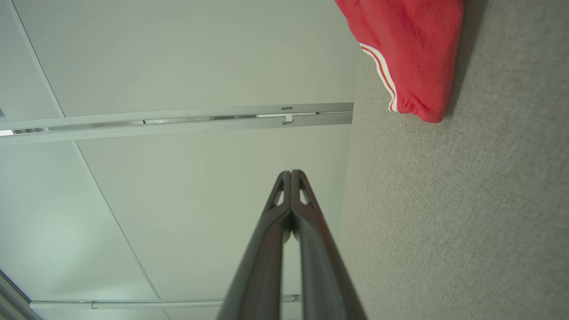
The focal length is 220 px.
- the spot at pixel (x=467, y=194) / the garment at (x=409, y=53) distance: 10.5 centimeters
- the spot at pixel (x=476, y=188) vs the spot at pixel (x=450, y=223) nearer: the spot at pixel (x=476, y=188)
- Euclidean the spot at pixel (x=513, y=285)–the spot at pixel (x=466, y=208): 5.0 centimeters
